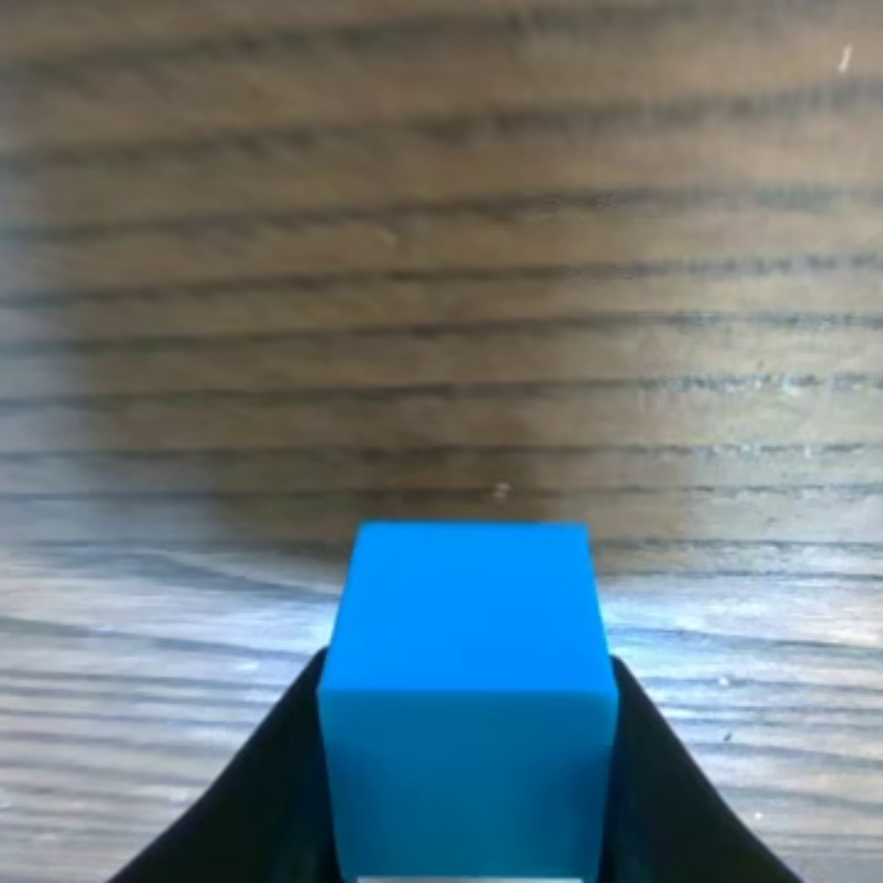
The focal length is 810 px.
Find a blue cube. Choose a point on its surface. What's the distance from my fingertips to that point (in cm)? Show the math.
Where the fingertips would meet: pixel (479, 696), depth ≈ 9.9 cm
Blue cube: pixel (467, 690), depth ≈ 7.0 cm
Forward = object depth - fingertip depth = 7.0 - 9.9 = -2.9 cm
Right of the fingertips ≈ -0.1 cm
Down from the fingertips ≈ -1.0 cm
Straight-line distance = √(forward² + right² + down²) = √((-2.9)² + (-0.1)² + (-1.0)²) = 3.1 cm
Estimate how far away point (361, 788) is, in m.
0.074
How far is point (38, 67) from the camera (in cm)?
8.2
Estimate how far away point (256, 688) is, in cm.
12.2
